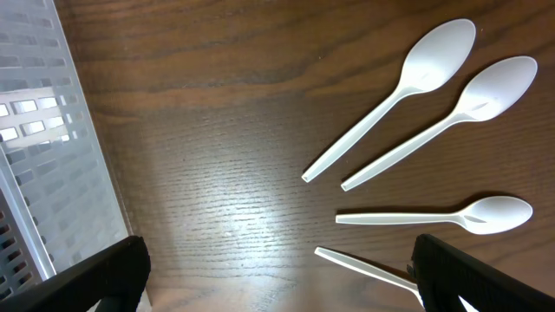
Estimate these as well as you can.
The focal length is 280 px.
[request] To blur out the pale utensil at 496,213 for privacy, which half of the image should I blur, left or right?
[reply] right
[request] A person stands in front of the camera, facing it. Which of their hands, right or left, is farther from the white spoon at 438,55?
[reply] right
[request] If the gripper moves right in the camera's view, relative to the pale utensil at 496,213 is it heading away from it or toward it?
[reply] toward it
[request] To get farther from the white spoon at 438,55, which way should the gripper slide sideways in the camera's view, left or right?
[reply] left
